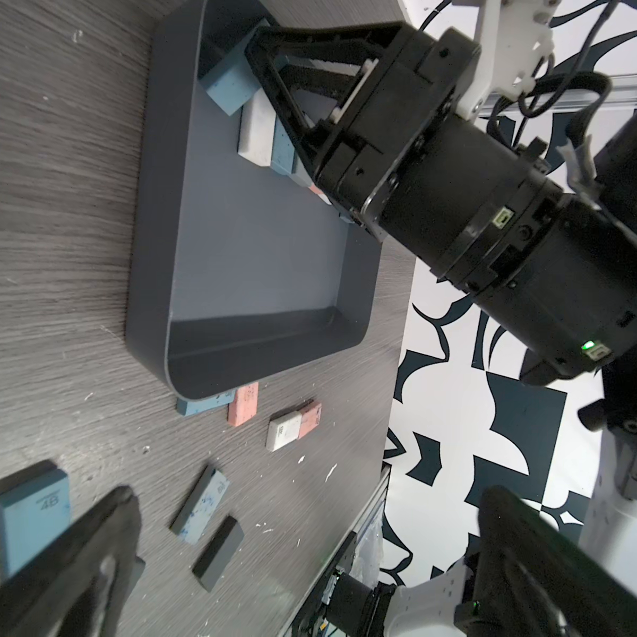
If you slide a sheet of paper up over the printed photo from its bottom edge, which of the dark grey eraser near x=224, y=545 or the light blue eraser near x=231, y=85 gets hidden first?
the dark grey eraser
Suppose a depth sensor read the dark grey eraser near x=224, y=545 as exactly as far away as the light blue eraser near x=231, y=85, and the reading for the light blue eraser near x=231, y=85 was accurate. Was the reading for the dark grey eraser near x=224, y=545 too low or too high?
too low
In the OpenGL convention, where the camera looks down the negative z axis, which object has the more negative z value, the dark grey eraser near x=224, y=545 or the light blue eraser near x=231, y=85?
the dark grey eraser
